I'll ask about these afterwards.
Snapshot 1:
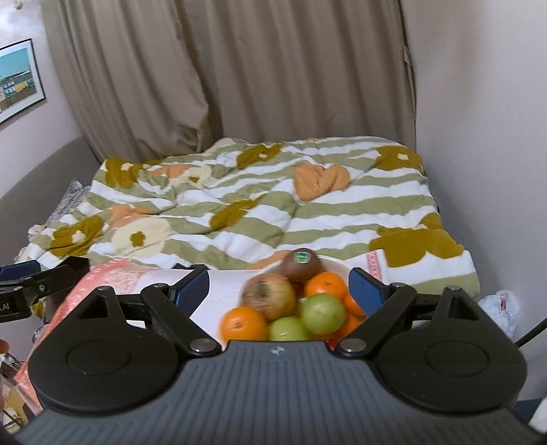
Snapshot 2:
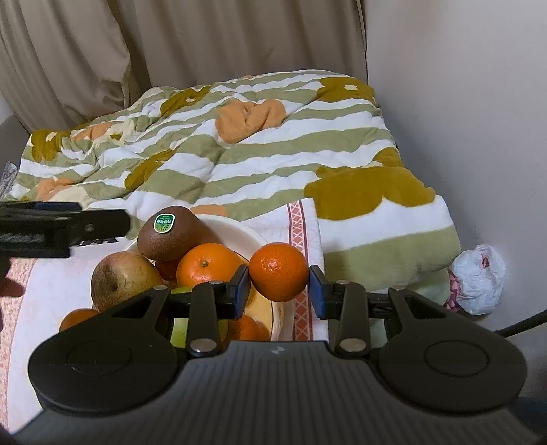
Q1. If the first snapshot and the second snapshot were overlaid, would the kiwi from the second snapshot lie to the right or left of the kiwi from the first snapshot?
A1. left

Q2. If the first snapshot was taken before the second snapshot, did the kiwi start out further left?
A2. no

